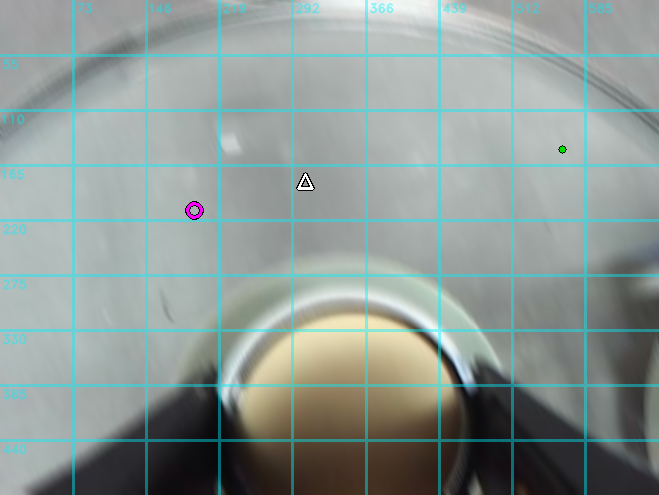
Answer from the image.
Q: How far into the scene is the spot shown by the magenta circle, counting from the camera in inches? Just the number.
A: 17.8
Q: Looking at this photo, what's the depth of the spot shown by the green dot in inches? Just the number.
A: 18.1
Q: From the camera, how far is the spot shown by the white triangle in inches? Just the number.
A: 18.1
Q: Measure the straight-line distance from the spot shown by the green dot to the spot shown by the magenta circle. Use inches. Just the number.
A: 9.5
